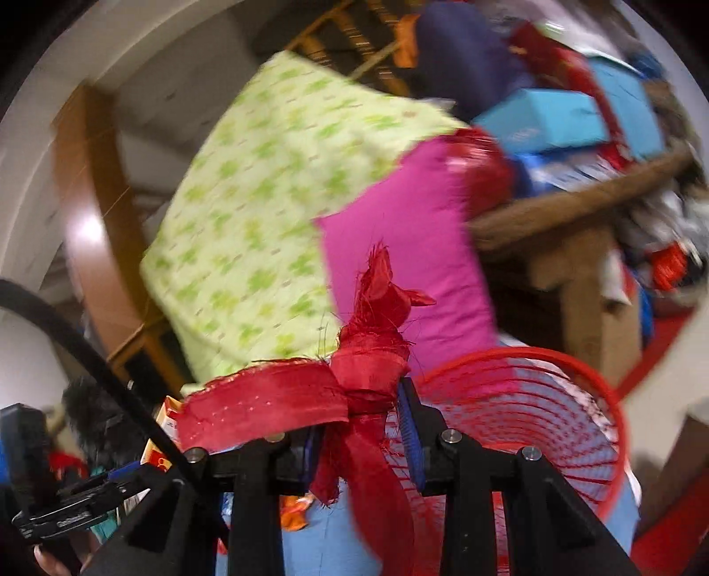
Query: i need the depth for the surface at (281, 142)
Reply in plain English.
Result: The depth of the surface at (281, 142) is 985 mm.
Query: Work out how far the orange wrapper at (294, 514) is from the camera's viewpoint. Reply in plain English.
Result: Relative to the camera, the orange wrapper at (294, 514) sits at a depth of 299 mm.
Query: Is the camera closer to the red ribbon bow at (354, 377) than to the surface at (199, 115)?
Result: yes
Query: Kindly provide the distance between the red ribbon bow at (354, 377) and the surface at (281, 142). Reply in plain English.
Result: Taking depth into account, the red ribbon bow at (354, 377) and the surface at (281, 142) are 1214 mm apart.
Query: Farther one, the surface at (233, 458) or the surface at (569, 291)? Reply in plain English.
Result: Between the surface at (569, 291) and the surface at (233, 458), the one that lies farther from the camera is the surface at (569, 291).
Query: what depth is the surface at (380, 165) at
Reply in plain English.
Result: Measured from the camera, the surface at (380, 165) is 586 mm away.
Query: Between the surface at (380, 165) and the orange wrapper at (294, 514), how far is it? Reply in plain English.
Result: The estimated distance from the surface at (380, 165) to the orange wrapper at (294, 514) is 712 mm.
